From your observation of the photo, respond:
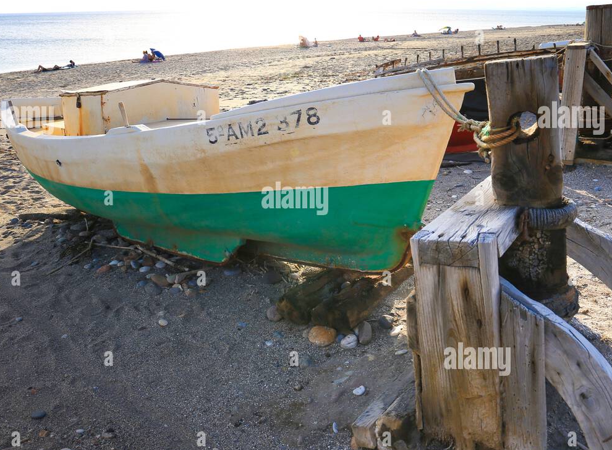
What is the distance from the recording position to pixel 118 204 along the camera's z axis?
534 cm

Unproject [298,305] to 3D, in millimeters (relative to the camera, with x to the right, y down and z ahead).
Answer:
(-54, 595, 4220)

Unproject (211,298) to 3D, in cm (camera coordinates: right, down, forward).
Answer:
(-78, 61, 468)

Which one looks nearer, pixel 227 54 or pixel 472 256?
pixel 472 256

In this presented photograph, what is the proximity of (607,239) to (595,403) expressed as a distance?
4.19 feet

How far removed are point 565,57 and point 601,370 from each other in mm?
5549

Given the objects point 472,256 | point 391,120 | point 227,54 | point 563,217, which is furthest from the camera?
point 227,54

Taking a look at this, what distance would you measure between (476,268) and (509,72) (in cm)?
96

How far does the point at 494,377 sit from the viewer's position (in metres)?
2.43

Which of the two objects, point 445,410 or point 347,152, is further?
point 347,152

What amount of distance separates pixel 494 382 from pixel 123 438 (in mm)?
2077

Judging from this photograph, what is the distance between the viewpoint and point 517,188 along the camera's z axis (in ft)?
9.39

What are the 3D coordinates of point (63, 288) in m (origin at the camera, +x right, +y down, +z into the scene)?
(-2.18, 0.58, 5.07)

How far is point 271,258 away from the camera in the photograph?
16.9 feet

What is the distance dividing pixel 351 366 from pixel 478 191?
4.50ft

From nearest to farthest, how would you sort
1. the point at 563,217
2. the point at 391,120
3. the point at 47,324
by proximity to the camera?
1. the point at 563,217
2. the point at 391,120
3. the point at 47,324

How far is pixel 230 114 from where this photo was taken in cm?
419

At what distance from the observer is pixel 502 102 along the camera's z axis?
8.95 feet

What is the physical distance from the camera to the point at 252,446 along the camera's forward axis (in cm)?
307

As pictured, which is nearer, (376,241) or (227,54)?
(376,241)

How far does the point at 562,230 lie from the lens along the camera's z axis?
2.93 meters

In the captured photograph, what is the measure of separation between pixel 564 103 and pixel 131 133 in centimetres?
504

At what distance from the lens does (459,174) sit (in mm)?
7592
